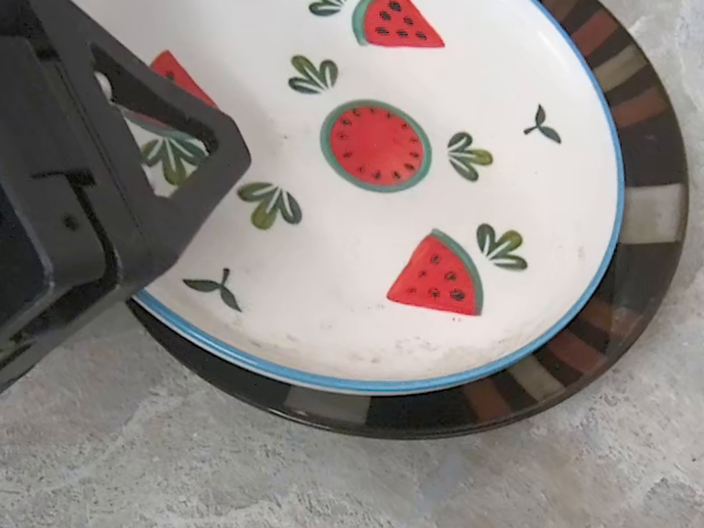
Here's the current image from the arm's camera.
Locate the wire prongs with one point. wire prongs not found
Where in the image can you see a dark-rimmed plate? <647, 218>
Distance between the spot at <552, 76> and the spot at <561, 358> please ~4.5 inches
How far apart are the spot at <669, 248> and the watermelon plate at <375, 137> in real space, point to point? ~4.6 inches
